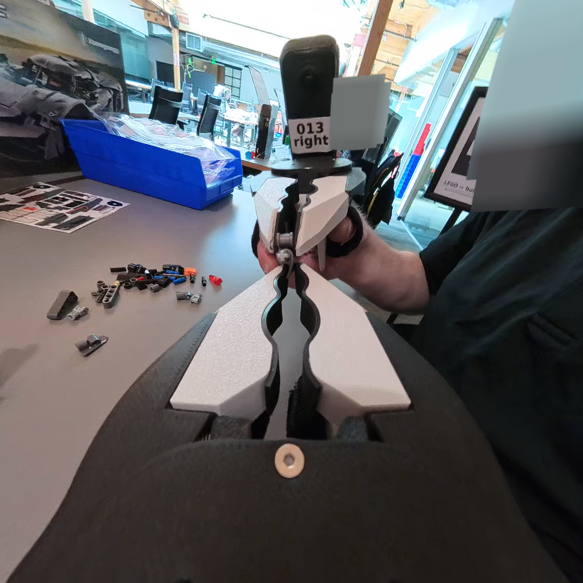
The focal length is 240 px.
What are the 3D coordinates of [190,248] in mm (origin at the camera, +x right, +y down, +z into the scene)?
(-160, -68, 387)

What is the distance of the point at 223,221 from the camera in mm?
500

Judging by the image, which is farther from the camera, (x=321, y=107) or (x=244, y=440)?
(x=321, y=107)

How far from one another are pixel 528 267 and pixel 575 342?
3.07 inches

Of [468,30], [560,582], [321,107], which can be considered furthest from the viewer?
[468,30]

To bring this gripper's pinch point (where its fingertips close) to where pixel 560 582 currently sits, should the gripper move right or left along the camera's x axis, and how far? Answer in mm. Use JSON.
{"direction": "right", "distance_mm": 43}

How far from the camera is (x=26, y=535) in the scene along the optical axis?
0.124 meters

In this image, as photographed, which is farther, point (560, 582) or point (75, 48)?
point (75, 48)

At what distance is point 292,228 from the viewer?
18.9 centimetres

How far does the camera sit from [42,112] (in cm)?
45.1

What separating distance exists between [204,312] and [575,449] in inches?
12.28

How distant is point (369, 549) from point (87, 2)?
25.048 feet

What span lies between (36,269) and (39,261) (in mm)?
18

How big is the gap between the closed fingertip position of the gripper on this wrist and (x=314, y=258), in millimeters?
88

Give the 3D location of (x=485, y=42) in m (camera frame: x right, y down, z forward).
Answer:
(2.294, -2.948, 2.894)

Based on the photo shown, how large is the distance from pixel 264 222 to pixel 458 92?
14.868ft

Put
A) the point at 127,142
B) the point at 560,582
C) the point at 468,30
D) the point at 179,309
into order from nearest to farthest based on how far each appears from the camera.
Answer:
the point at 560,582
the point at 179,309
the point at 127,142
the point at 468,30

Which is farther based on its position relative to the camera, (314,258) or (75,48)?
(75,48)

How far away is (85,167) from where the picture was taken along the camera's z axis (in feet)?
1.656

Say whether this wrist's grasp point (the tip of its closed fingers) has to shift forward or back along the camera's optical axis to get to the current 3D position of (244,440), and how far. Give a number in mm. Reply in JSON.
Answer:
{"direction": "back", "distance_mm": 98}

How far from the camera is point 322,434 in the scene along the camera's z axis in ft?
0.628

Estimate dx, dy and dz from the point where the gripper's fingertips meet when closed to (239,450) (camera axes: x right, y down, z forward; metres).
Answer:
(-0.011, 0.048, -0.101)

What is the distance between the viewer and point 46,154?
480mm

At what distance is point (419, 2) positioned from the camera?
403.5 cm

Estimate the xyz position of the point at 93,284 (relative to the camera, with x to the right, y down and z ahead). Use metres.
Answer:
(-0.224, -0.008, 0.276)

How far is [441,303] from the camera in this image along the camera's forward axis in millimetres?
286

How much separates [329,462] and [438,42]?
599.6cm
